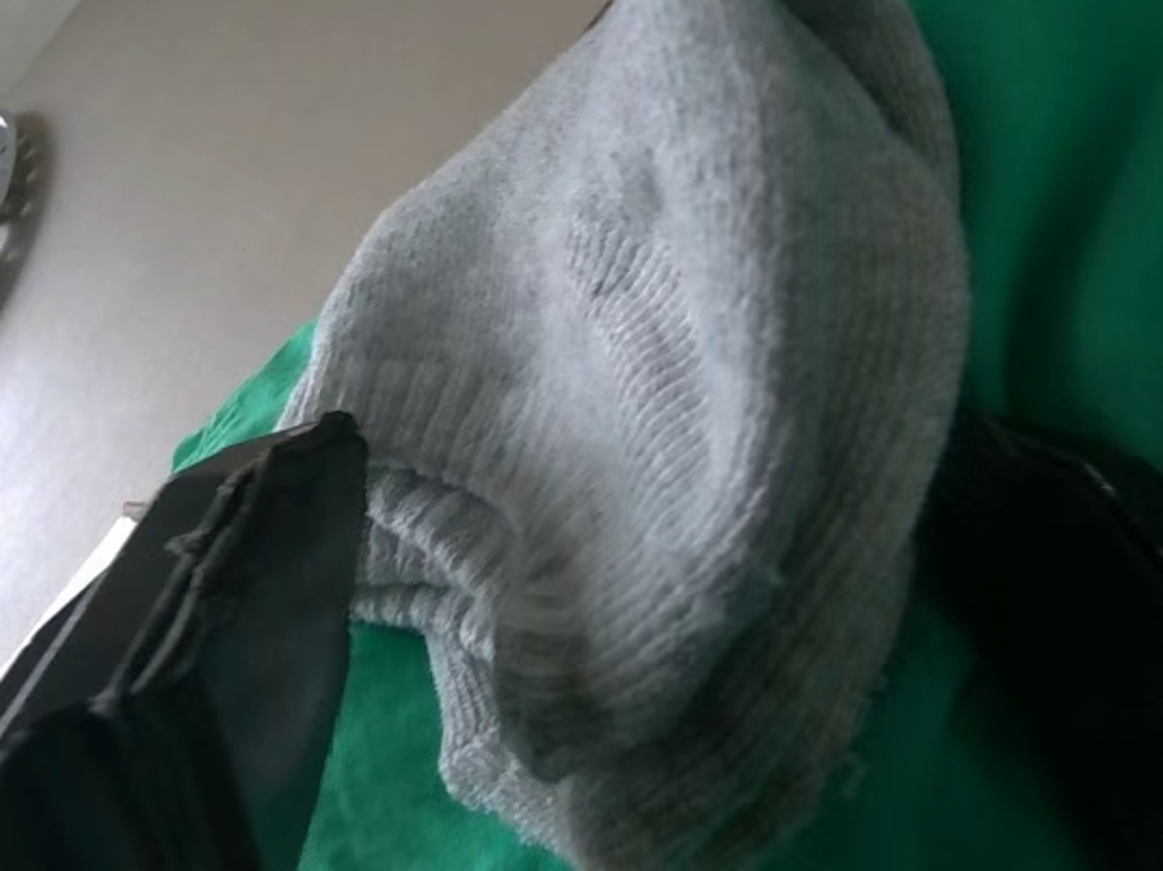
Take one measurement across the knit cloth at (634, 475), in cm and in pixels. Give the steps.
Physical size ≈ 8.0 cm
Edges: (435, 676), (954, 153)
Size in the image = √((954 − 435)² + (676 − 153)²) = 737 px
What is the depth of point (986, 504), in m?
0.07
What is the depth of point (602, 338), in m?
0.09
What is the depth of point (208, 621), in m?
0.06
